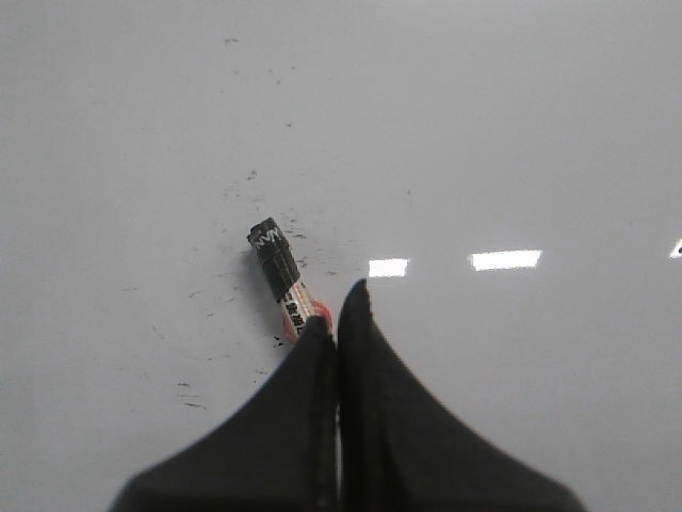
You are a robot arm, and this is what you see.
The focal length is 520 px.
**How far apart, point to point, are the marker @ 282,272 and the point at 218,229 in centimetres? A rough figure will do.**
6 cm.

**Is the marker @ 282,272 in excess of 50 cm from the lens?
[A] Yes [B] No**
[B]

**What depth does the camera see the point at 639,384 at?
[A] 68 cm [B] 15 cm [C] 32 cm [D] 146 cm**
[C]

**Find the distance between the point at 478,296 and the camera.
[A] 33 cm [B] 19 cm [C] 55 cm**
[A]

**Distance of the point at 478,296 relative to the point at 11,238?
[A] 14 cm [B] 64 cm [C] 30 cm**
[C]

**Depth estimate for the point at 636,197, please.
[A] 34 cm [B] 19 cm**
[A]

